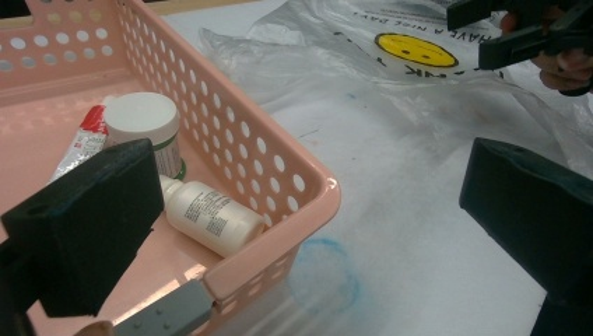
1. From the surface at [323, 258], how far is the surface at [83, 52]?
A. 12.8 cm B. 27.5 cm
B
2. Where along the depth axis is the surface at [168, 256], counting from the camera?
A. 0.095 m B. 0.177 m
B
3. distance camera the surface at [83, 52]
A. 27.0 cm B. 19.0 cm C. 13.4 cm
A
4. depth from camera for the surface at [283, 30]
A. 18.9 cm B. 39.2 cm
B
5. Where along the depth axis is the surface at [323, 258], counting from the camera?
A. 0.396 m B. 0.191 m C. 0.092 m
B
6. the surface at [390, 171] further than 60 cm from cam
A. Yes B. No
B
